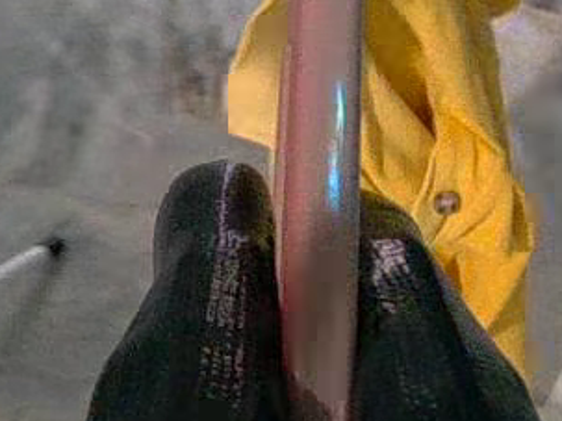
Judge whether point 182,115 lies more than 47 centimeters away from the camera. yes
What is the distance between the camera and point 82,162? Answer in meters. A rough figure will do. roughly 1.04 meters
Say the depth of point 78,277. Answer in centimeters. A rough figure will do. roughly 93 centimeters
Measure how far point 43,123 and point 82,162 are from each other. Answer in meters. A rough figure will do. roughly 0.11 meters
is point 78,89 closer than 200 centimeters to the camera yes
